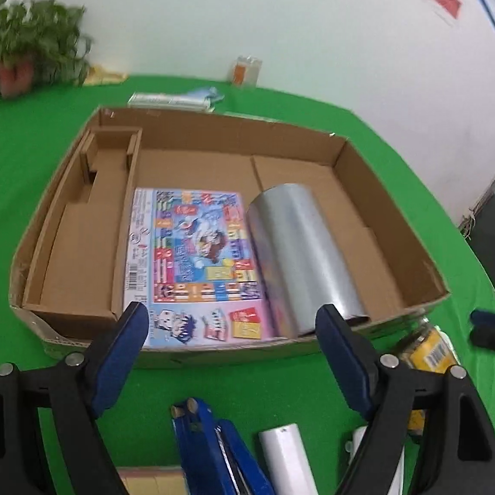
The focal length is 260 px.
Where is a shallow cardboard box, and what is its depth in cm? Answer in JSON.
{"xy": [392, 212], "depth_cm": 35.5}
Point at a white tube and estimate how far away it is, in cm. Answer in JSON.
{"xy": [285, 456], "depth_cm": 15.5}
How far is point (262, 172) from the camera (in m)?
0.440
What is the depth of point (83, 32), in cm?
60.3
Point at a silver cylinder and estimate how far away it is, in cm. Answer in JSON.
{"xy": [302, 263], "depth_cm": 22.6}
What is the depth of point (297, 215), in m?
0.257
